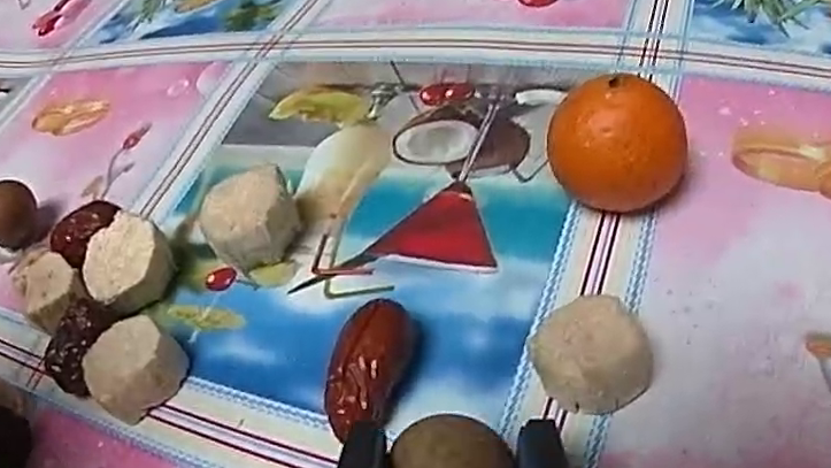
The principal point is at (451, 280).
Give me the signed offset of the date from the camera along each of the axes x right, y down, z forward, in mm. (-15, 20, 145)
